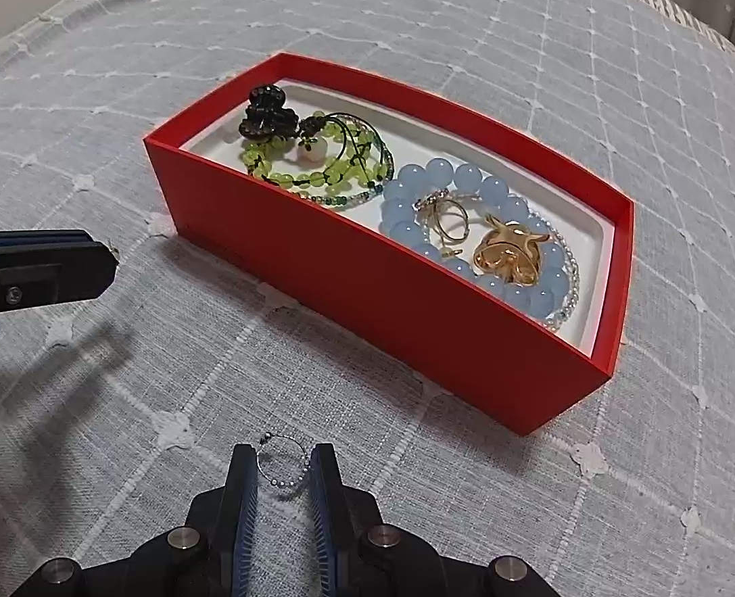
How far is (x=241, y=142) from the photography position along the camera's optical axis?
6.53 inches

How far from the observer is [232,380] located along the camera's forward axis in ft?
0.462

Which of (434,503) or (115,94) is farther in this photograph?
(115,94)

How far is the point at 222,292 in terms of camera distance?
16.2cm

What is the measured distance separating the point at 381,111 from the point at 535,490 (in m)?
0.168

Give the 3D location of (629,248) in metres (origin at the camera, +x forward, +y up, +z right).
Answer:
(0.132, 0.021, 0.099)

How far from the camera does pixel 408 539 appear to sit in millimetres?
73

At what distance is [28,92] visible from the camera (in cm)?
28.7

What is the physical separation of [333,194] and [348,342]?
5.6cm

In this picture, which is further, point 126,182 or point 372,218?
point 126,182

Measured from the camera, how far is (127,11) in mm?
444

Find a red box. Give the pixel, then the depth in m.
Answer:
(366, 287), 0.134 m

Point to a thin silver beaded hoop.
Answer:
[281,462]

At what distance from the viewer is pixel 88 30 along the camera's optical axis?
400 millimetres

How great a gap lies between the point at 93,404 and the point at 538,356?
0.151 meters

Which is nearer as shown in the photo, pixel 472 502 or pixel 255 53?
pixel 472 502

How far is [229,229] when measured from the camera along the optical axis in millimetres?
154

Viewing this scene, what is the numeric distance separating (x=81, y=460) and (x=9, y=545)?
4.7 centimetres

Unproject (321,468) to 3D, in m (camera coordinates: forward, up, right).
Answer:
(0.102, -0.044, -0.011)
